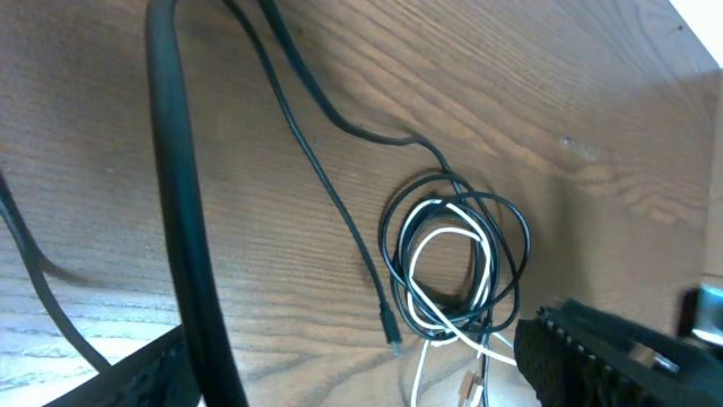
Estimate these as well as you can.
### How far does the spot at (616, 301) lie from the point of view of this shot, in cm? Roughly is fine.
Somewhere near 50cm.

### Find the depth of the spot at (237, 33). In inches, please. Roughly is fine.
Roughly 9in from the viewpoint.

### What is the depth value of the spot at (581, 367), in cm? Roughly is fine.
The spot at (581, 367) sits about 7cm away.

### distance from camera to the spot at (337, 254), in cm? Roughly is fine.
Somewhere near 26cm.

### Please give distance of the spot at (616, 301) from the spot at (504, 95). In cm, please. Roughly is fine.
Around 35cm, point to point.

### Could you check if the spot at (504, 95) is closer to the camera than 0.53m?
yes

